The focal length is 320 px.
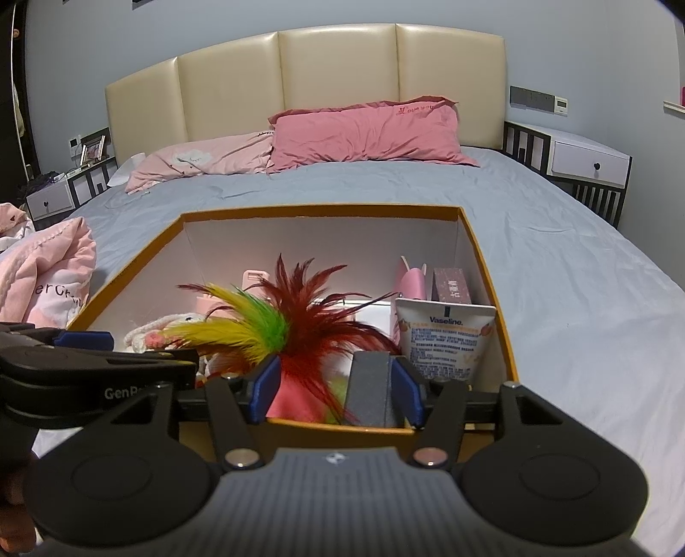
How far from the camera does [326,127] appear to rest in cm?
101.9

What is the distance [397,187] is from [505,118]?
0.90 m

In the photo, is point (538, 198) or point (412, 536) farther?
point (538, 198)

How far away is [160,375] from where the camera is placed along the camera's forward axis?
106 mm

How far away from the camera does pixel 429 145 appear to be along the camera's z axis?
3.074 feet

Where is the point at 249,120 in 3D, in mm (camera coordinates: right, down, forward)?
(-381, -719, 1177)

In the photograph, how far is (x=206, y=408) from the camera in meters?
0.08

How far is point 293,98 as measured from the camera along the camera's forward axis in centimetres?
112.7

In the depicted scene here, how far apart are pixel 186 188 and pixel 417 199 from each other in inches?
27.71

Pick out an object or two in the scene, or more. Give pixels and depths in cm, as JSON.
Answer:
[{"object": "grey block", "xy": [369, 388], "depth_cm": 15.6}]

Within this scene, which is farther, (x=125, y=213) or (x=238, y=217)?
(x=125, y=213)

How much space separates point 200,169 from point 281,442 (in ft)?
3.73

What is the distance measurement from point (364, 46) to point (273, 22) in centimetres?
40.4

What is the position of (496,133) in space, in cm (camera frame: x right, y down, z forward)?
(67.3, -68.1, 114.2)

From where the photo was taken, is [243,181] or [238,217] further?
[243,181]

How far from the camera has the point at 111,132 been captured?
1172 mm

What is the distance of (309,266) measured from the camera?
0.33 m

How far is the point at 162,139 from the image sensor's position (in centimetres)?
120.7
